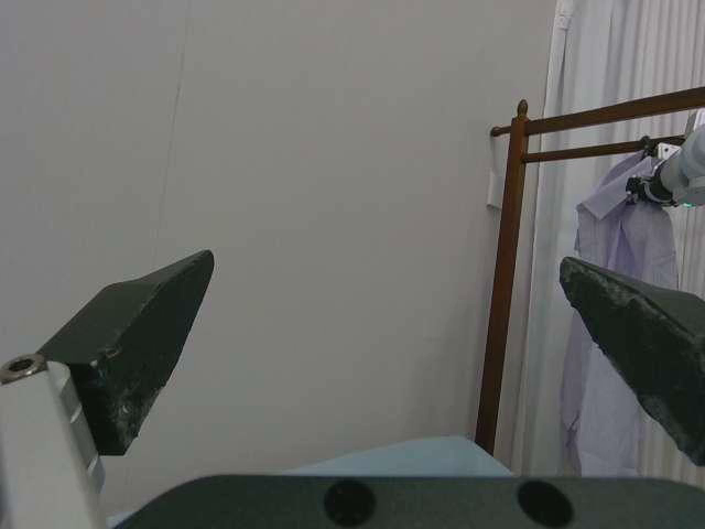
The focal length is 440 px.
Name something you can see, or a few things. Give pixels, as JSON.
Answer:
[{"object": "shirt", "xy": [636, 238]}]

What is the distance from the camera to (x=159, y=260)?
0.508 m
